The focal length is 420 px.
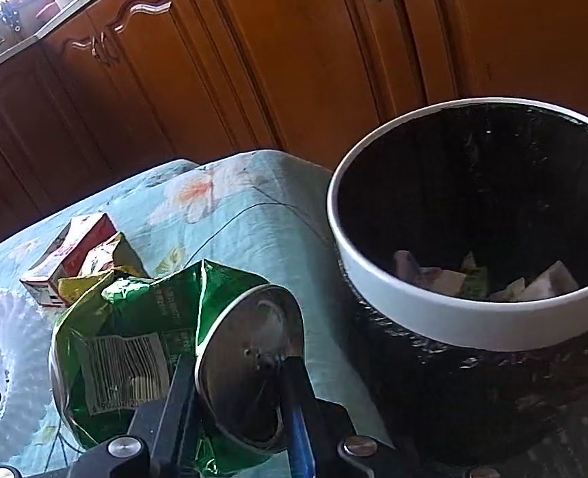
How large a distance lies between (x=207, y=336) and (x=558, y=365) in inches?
6.21

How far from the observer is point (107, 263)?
228 mm

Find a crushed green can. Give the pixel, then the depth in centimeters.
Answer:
(159,351), 12.2 centimeters

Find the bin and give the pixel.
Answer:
[487,296]

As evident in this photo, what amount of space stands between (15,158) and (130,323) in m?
1.481

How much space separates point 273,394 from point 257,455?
0.018 meters

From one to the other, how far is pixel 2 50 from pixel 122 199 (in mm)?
1592

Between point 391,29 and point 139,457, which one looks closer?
point 139,457

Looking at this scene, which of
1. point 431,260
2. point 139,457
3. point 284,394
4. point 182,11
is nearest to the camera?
point 139,457

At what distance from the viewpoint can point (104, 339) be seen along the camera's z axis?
0.392 feet

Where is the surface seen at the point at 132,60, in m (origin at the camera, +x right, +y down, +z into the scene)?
(-0.418, -0.488, 1.003)

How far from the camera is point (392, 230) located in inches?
11.52

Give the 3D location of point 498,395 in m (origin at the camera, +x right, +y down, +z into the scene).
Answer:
(0.099, 0.072, 0.174)

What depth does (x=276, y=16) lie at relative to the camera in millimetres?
690

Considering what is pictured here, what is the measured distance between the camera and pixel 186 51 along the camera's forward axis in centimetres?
87.6

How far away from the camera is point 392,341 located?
0.194 m

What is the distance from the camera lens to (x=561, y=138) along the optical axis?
0.242m

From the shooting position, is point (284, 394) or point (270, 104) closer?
point (284, 394)

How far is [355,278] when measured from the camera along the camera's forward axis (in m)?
0.203
